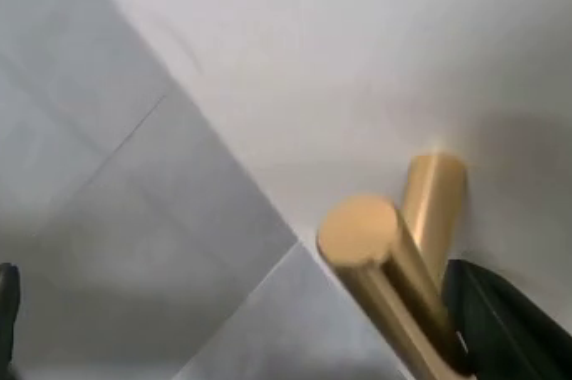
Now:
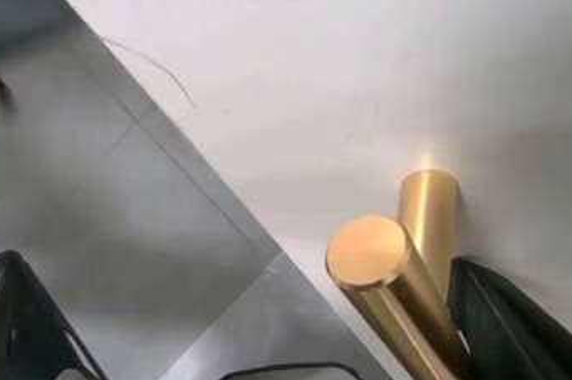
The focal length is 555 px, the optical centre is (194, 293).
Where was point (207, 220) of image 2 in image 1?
[179, 263]
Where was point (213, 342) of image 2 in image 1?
[191, 379]
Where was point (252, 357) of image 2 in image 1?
out of view
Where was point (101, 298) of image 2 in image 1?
[72, 344]
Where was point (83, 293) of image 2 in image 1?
[52, 340]
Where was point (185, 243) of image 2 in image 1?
[157, 286]
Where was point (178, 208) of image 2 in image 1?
[149, 253]
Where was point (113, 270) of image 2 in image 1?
[83, 316]
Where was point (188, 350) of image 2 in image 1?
out of view
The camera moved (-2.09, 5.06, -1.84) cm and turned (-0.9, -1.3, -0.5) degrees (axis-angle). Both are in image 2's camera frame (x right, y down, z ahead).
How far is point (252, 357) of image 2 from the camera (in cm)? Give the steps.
Same point in image 1: out of view, so can't triangulate
Depth ≈ 96.3 cm
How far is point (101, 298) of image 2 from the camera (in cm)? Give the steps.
Same point in image 1: (72, 344)
Lens distortion: small
Corrected for the turn = (72, 344) rotated by (0.9, 1.3, 0.5) degrees = (85, 334)
Disparity in y = 334 - 298 = 36 px
Pixels from centre = 334 - 293 = 41 px
Depth = (focal length × move down - pixels from centre × move ahead) / disparity = (555 × 5.06 - 41 × (-1.84)) / 36 = (2808.3 - (-75.44)) / 36 = 2883.74 / 36 = 80.1 cm
